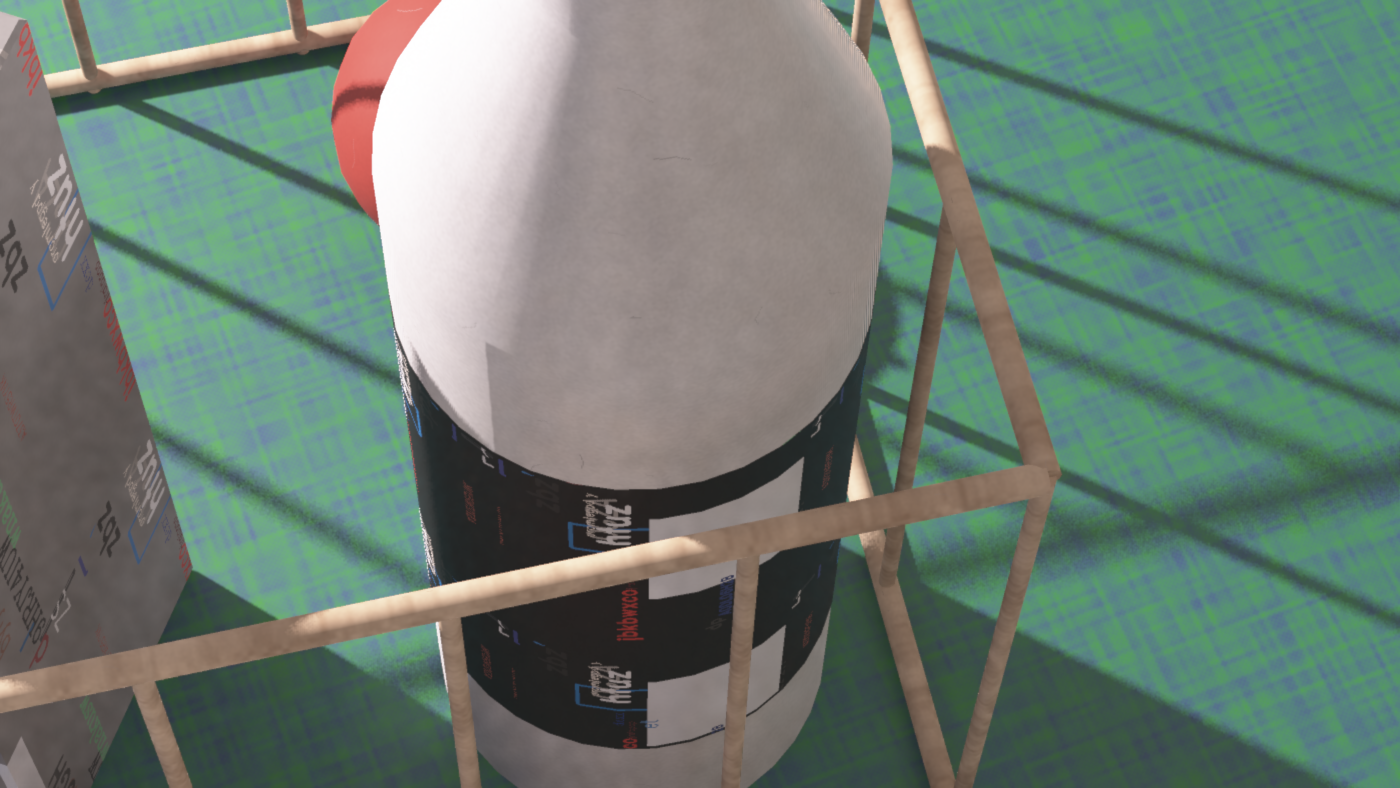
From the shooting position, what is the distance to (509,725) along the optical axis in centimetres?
58.9

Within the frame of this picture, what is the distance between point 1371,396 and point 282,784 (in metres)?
0.236

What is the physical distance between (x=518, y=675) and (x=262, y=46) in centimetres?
18.7

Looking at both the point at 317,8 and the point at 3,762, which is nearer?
the point at 3,762

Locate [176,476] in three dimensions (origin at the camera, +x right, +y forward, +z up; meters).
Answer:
(-0.106, 0.646, -0.017)

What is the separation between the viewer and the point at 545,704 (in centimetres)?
56.7

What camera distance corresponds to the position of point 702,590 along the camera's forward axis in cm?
51.9

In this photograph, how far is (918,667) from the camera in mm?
624

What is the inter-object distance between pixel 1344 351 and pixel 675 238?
0.269 metres

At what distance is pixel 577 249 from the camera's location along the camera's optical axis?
43.5 cm

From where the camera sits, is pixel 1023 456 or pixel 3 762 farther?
pixel 3 762

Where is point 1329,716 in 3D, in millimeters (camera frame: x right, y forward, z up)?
(124, 627, -63)

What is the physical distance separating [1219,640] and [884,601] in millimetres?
67

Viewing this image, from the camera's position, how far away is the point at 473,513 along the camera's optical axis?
1.676ft

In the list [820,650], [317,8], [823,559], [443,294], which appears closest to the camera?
[443,294]

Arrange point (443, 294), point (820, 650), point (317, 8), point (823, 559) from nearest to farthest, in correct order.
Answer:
point (443, 294), point (823, 559), point (820, 650), point (317, 8)

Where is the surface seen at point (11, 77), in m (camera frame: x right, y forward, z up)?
(-0.100, 0.463, 0.046)

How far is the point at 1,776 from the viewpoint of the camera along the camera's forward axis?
56.8 centimetres

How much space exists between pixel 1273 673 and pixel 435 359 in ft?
0.749

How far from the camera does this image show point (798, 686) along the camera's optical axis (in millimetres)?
595

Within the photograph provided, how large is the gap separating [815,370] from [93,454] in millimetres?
148

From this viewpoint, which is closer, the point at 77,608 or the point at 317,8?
the point at 77,608

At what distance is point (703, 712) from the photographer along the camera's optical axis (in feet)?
1.865
